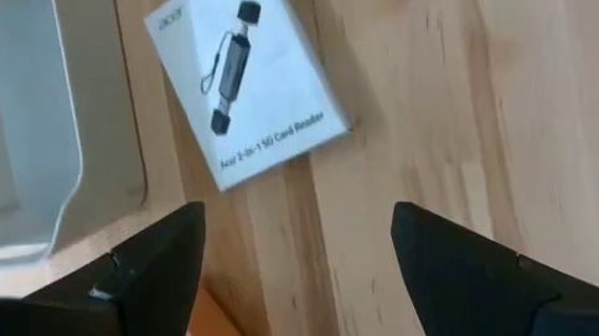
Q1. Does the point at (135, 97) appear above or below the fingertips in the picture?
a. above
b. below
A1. a

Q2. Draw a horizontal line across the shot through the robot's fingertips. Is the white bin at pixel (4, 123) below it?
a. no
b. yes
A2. a

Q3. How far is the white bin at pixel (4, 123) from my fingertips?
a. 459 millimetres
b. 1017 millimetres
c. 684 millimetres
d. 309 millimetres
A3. d

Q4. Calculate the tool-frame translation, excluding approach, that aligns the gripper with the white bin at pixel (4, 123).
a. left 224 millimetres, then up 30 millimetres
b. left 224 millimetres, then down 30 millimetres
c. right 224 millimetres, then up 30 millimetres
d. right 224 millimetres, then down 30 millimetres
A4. b

